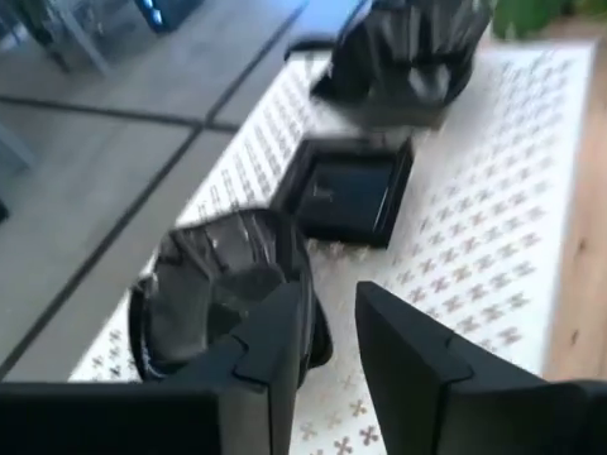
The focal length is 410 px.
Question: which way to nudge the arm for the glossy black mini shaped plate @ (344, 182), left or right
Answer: right

